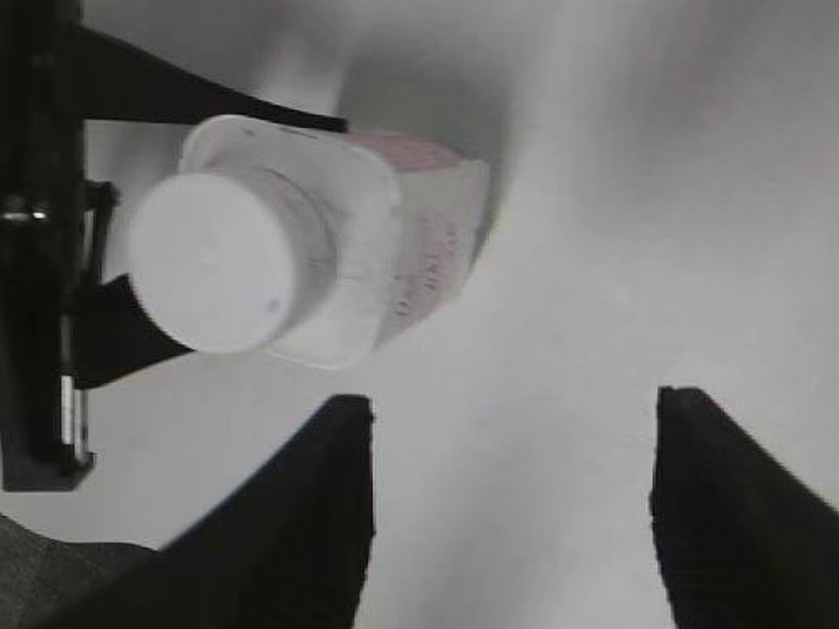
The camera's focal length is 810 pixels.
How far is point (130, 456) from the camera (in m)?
0.34
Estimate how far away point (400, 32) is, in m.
0.28
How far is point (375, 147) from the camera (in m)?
0.20
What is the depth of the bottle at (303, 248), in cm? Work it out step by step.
Physical span ≈ 5.5 cm
Endpoints: (289, 359), (318, 131)
Apparent span = sqrt((318 - 289)^2 + (359 - 131)^2) = 230 px
Depth = focal length * physical span / apparent span = 810 * 5.5 / 230 = 19.4 cm
